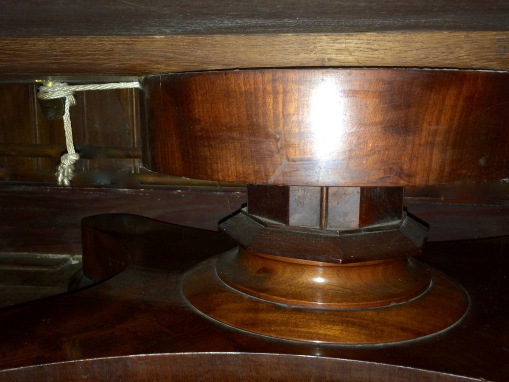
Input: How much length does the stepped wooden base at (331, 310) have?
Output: ~35.0 centimeters
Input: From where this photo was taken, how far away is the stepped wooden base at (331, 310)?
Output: ~87.2 centimeters
